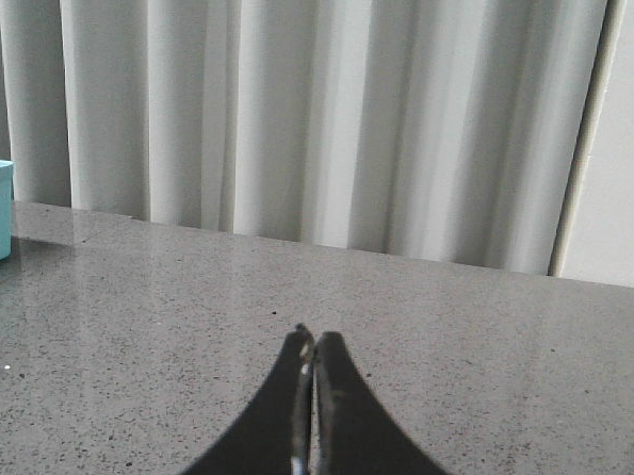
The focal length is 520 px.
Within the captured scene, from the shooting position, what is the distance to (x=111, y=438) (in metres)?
0.326

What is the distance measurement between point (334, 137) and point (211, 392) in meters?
0.392

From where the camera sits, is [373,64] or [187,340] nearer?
[187,340]

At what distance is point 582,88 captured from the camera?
1.964ft

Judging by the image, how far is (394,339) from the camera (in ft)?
1.558

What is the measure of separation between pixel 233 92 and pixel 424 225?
306 millimetres

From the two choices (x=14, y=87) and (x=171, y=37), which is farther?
(x=14, y=87)

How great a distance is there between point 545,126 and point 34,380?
580 millimetres

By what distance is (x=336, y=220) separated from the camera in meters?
0.706

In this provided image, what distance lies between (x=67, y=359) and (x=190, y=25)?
0.453 m

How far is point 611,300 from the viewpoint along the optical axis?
0.603 metres

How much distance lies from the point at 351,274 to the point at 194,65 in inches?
13.51

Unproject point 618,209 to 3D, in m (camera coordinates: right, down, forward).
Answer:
(0.355, -0.033, 0.621)

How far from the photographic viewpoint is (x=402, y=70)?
2.135ft

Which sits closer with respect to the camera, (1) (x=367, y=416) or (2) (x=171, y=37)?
(1) (x=367, y=416)

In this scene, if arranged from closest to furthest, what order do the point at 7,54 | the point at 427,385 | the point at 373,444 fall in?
the point at 373,444
the point at 427,385
the point at 7,54

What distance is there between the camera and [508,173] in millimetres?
665

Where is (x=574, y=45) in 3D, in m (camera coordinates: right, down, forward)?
(0.287, -0.214, 0.583)

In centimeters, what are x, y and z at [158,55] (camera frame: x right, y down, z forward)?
(-20.6, -23.6, 67.7)

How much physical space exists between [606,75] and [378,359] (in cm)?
41.8

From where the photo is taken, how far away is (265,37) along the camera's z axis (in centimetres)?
64.2

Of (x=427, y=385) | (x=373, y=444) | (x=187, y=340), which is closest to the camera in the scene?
(x=373, y=444)

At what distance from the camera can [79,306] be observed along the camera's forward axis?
1.589 feet
